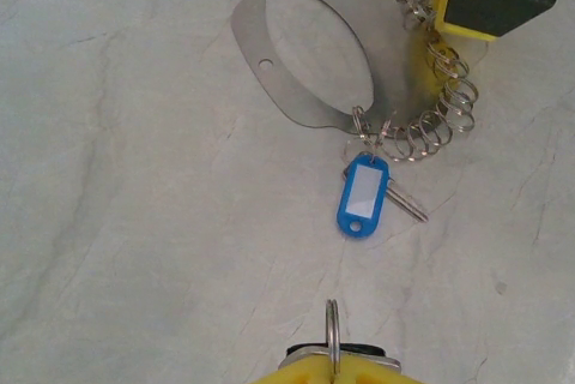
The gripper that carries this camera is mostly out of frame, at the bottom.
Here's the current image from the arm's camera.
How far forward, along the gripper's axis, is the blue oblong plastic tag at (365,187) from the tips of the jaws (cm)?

16.4 centimetres

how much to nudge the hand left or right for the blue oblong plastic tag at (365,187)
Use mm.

20 millimetres right

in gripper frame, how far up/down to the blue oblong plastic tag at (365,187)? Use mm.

31 millimetres down

